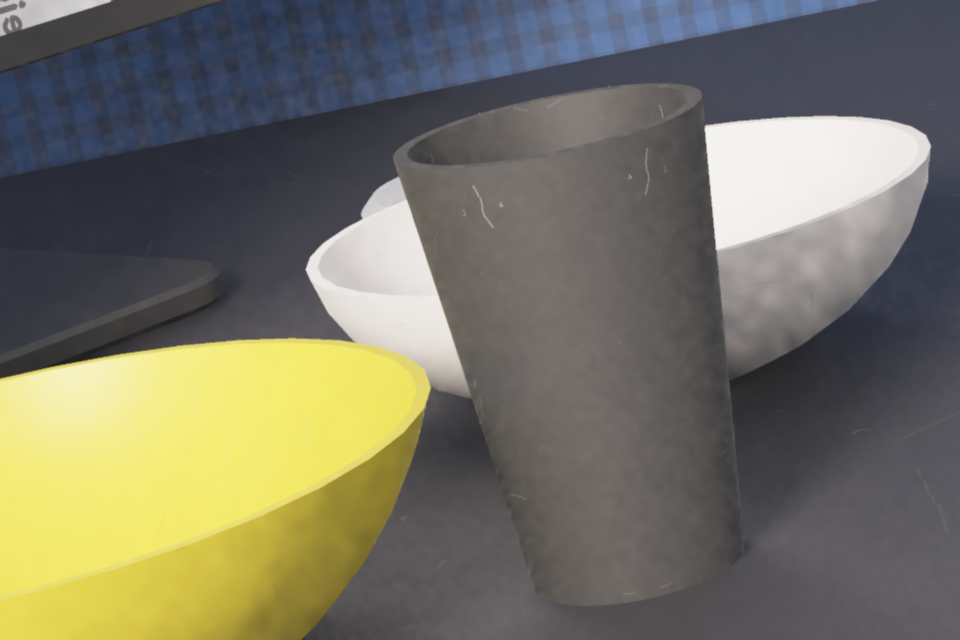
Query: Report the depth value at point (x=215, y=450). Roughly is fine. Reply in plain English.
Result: The estimated depth of point (x=215, y=450) from the camera is 0.80 meters.
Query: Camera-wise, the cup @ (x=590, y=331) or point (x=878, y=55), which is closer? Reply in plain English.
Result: Weighing the cup @ (x=590, y=331) against point (x=878, y=55) for camera distance, the nearer is the cup @ (x=590, y=331).
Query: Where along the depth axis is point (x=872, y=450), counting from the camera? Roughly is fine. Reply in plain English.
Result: Point (x=872, y=450) has a depth from the camera of 0.80 meters.
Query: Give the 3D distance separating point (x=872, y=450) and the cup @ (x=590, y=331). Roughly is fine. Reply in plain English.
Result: distance from point (x=872, y=450) to the cup @ (x=590, y=331) is roughly 0.11 meters
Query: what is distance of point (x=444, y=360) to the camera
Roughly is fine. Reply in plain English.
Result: From where the picture was taken, point (x=444, y=360) is about 0.86 meters away.
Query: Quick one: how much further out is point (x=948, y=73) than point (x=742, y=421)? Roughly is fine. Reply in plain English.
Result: Subtracting the depth of point (x=742, y=421) from that of point (x=948, y=73) gives 0.36 meters.
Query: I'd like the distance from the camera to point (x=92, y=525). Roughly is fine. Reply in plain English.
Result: From the viewpoint of this photo, point (x=92, y=525) is 0.81 meters away.
